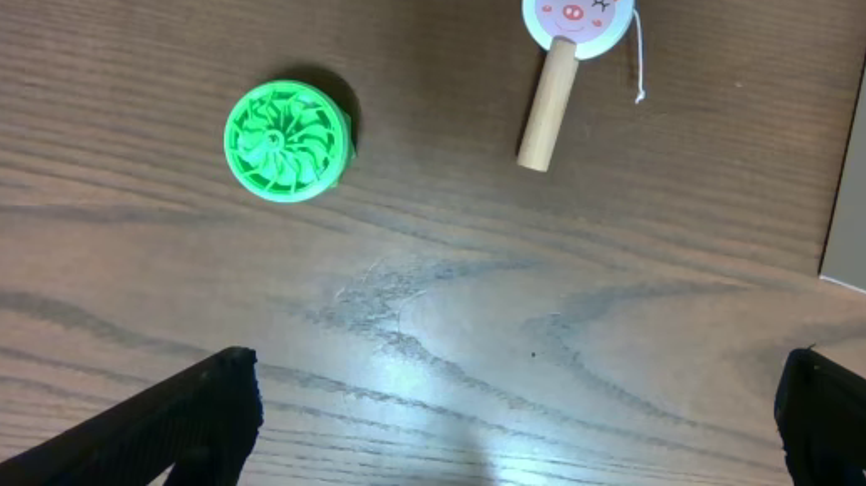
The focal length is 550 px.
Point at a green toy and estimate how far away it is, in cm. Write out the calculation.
Location: (290, 144)
Edge pixels: (233, 108), (339, 175)
Apparent size = √((339 - 233)² + (175 - 108)²) = 125 px
Physical size ≈ 5.2 cm
Depth = focal length × physical size / apparent size = 550 × 5.2 / 125 = 22.9 cm
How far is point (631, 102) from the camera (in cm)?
26.1
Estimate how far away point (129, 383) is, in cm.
25.4
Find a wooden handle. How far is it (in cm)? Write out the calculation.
Location: (560, 62)
Edge pixels: (531, 167), (567, 40)
Apparent size = √((567 - 531)² + (167 - 40)²) = 132 px
Physical size ≈ 5.8 cm
Depth = focal length × physical size / apparent size = 550 × 5.8 / 132 = 24.2 cm
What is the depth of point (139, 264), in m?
0.251
